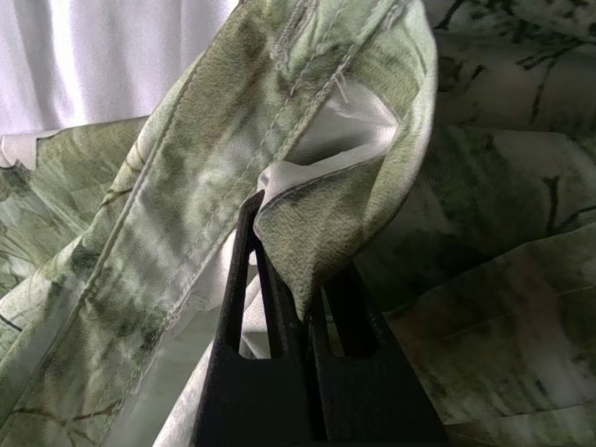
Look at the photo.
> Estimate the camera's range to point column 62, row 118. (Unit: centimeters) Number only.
18.0
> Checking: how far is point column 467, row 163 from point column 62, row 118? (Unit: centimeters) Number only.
14.7
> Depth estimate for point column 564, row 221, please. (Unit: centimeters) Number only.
12.7
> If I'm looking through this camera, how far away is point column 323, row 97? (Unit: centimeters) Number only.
11.0
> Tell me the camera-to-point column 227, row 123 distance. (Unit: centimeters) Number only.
12.0
